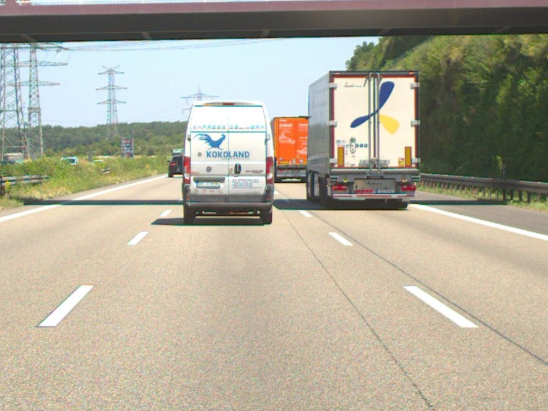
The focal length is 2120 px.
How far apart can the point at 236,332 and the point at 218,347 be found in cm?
156

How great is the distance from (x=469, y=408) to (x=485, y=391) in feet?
3.35

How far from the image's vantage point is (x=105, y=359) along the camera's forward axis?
625 inches

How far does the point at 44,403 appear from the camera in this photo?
42.9ft

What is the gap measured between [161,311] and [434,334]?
348cm

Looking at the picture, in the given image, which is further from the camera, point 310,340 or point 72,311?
point 72,311

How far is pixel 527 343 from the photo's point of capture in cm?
1747

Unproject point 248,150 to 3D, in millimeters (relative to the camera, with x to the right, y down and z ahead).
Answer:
(-539, -1167, 45557)

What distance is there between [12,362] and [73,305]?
579 centimetres

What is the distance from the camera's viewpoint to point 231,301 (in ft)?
73.2

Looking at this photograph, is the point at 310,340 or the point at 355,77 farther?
the point at 355,77

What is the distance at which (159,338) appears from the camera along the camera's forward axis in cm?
1775

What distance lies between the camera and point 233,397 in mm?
13618

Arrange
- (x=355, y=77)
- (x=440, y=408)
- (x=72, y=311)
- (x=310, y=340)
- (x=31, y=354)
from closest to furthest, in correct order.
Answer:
(x=440, y=408), (x=31, y=354), (x=310, y=340), (x=72, y=311), (x=355, y=77)

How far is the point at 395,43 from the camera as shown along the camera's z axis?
60.1m

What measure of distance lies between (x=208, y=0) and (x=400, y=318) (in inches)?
1872

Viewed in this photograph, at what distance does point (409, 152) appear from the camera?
5996 cm

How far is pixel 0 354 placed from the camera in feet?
53.6

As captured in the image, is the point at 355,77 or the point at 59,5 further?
the point at 59,5

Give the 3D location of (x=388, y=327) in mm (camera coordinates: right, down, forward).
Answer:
(1022, 1083, 18961)

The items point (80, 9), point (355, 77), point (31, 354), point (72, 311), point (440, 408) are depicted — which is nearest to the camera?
point (440, 408)

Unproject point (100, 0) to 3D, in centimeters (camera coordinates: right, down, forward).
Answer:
(-550, -645, 6686)

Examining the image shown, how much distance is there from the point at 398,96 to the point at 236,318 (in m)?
40.5
